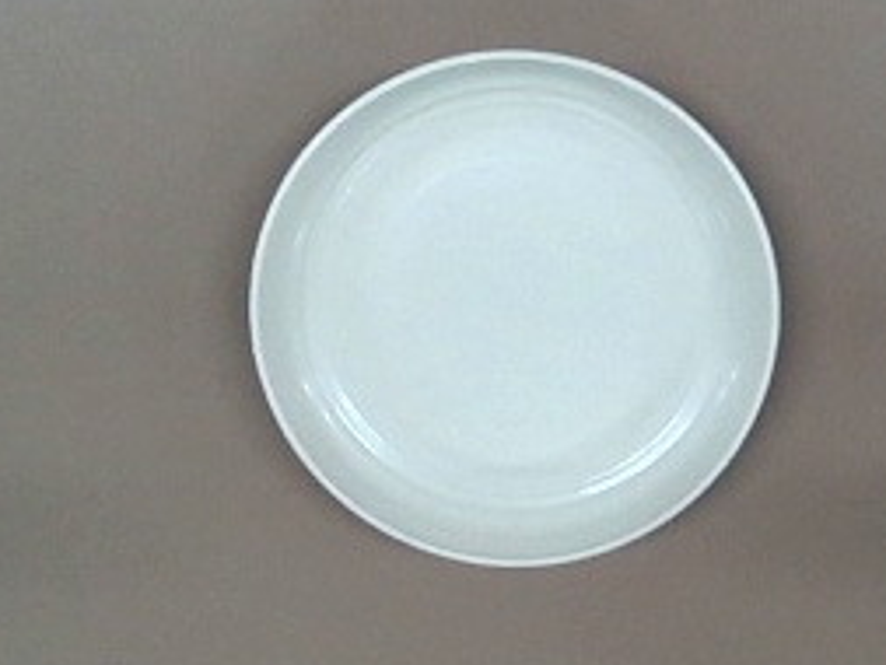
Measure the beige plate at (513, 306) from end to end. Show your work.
Actual size ~ 20.0 cm
Opposite edges: (250, 308), (782, 308)
Size in the image = 782 - 250 = 532 px
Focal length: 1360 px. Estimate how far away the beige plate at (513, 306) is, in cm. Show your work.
Distance from the camera = focal length * actual size / size in the image = 1360 * 20.0 / 532 = 51.1 cm
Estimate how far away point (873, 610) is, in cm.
55.8
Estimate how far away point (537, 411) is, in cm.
53.8
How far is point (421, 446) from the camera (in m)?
0.541
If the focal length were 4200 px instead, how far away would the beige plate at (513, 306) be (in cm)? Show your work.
Distance from the camera = focal length * actual size / size in the image = 4200 * 20.0 / 532 = 157.9 cm
